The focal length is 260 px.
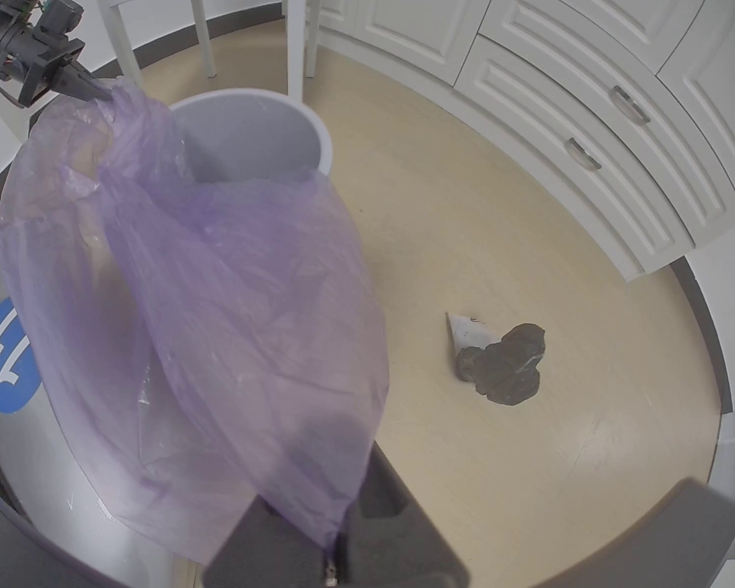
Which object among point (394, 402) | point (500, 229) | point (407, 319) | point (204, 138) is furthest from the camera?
point (500, 229)

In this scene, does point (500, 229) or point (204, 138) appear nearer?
point (204, 138)

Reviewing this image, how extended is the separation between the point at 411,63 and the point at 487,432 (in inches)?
38.45

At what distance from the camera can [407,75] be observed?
0.678 m

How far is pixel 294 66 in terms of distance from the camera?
33.1 centimetres

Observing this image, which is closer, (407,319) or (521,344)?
(521,344)

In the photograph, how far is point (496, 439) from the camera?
0.396 meters

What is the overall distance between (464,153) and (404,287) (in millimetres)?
455

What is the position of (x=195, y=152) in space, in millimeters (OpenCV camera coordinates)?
(-217, -183, 258)

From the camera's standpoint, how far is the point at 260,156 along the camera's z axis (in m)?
0.299

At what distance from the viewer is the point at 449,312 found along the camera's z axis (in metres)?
0.454

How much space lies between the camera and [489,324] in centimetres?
46.6

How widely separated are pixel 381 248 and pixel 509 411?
1.232 ft

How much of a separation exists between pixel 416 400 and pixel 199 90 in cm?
98.0

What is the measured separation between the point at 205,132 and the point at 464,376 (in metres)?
0.504

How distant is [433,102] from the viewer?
0.705 meters

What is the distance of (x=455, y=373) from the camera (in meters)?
0.419

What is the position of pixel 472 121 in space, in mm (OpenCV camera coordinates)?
(335, -517, 675)

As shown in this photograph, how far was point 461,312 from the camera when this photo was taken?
46.0 cm

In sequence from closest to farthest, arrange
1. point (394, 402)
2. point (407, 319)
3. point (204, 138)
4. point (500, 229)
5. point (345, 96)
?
point (204, 138) < point (394, 402) < point (407, 319) < point (500, 229) < point (345, 96)

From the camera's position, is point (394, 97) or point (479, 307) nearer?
point (479, 307)

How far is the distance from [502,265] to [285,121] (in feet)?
1.597

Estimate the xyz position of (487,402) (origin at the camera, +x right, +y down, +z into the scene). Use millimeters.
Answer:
(210, 186, 414)
